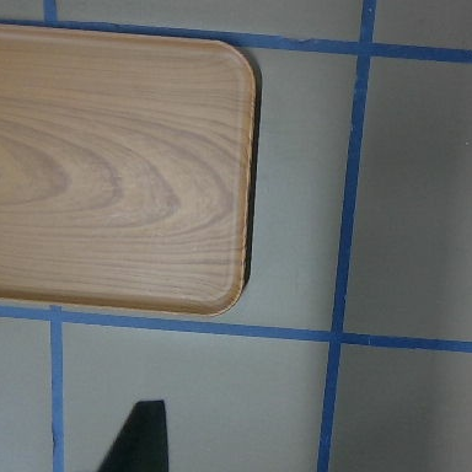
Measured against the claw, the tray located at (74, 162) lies left.
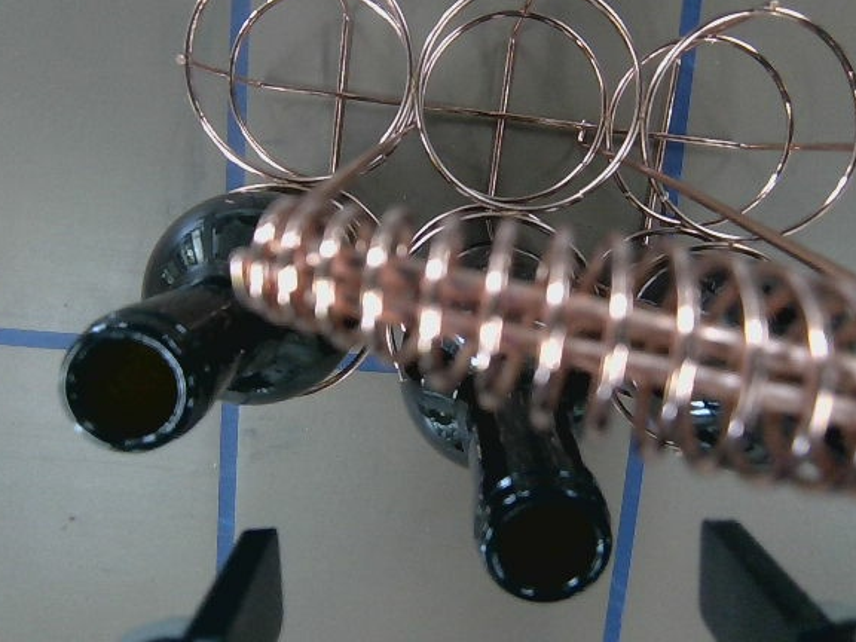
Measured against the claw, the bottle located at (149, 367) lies left.
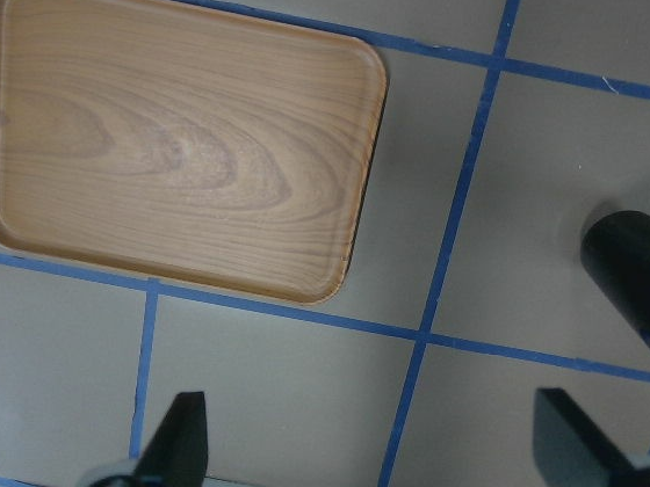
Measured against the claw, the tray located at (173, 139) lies left.
